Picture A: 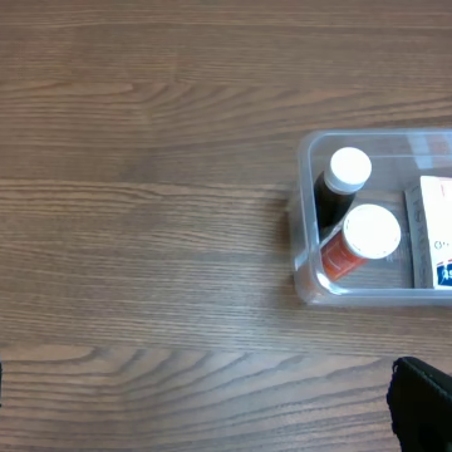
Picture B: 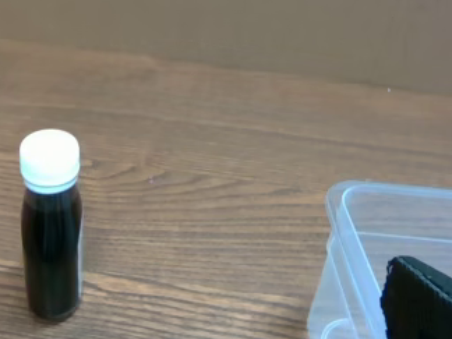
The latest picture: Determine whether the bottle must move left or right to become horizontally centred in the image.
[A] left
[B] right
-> [B]
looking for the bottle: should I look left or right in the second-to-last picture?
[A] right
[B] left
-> [A]
